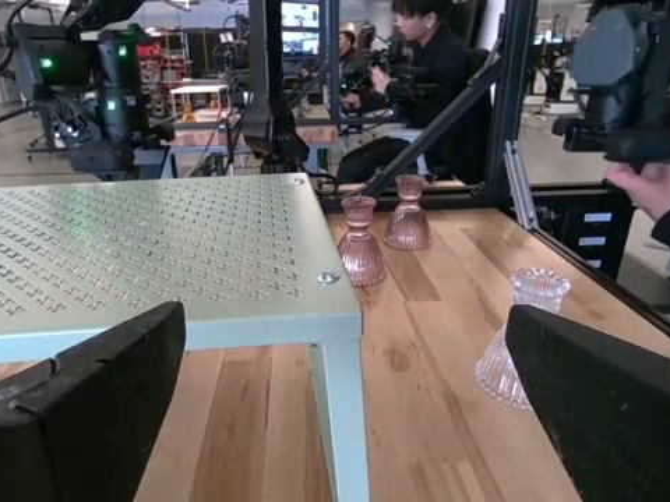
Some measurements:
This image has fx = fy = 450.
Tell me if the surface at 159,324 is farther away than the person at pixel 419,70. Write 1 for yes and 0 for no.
0
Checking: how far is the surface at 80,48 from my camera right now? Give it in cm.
48.4 cm from the camera.
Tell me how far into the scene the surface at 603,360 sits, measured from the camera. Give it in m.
About 0.079 m from the camera.
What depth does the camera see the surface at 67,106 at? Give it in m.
It's roughly 0.499 m from the lens.
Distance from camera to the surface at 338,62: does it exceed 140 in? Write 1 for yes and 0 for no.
0
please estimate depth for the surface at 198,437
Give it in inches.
Somewhere near 12.3 in.
